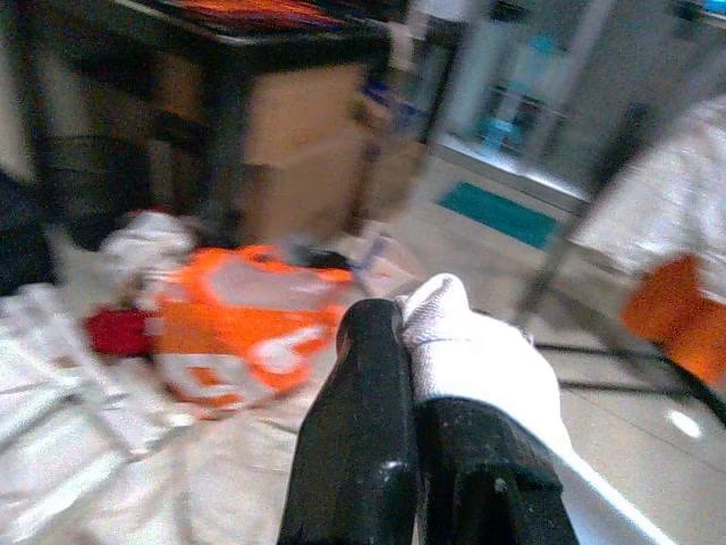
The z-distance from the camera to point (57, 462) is 32.2 inches.
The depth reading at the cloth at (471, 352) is 3.1 inches.
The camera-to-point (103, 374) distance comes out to 35.1 inches.
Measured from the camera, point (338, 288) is 37.0 inches away.
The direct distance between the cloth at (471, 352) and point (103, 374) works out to 39.0 inches.
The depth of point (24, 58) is 43.9 inches.
